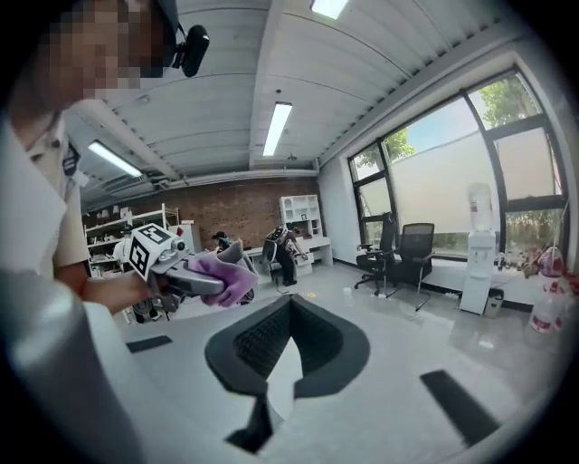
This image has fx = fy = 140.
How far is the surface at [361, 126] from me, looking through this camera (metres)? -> about 2.04 m
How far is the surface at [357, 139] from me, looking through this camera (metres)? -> about 2.32 m
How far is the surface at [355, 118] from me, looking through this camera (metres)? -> about 1.98 m
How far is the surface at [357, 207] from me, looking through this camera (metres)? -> about 3.08 m
